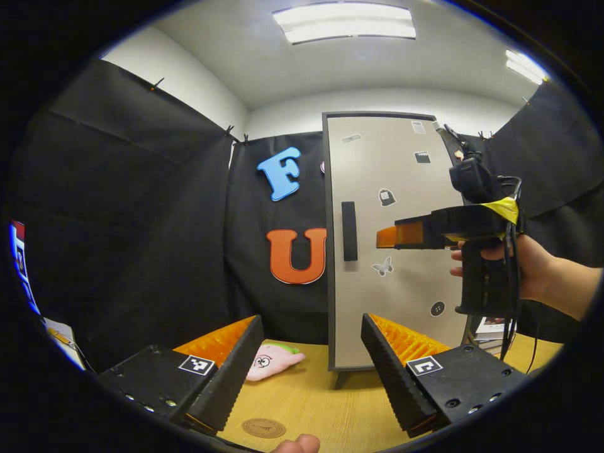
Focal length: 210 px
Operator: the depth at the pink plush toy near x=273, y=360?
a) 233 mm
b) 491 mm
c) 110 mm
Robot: b) 491 mm
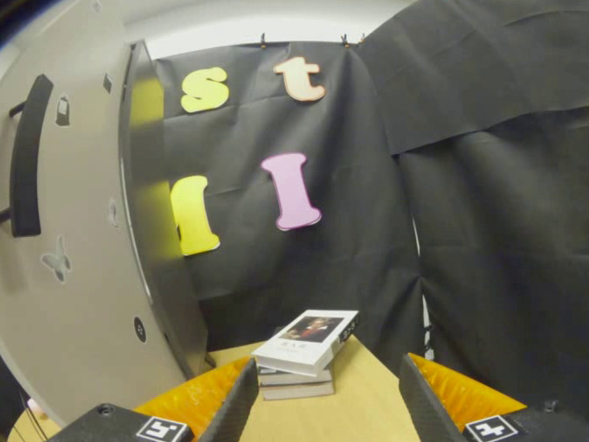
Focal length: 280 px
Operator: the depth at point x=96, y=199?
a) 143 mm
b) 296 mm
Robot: b) 296 mm
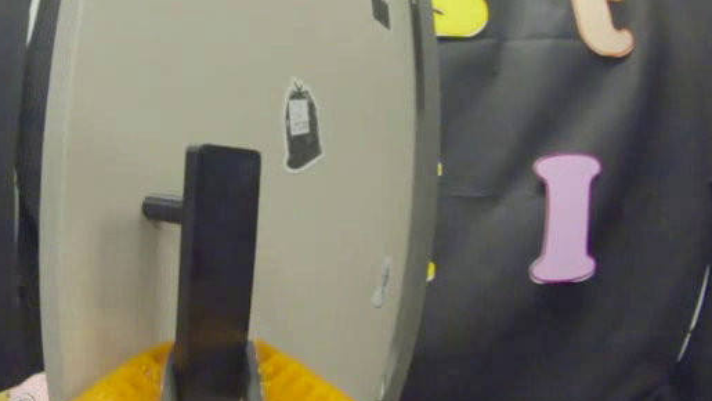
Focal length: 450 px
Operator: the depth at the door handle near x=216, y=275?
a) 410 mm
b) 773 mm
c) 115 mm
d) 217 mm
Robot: c) 115 mm
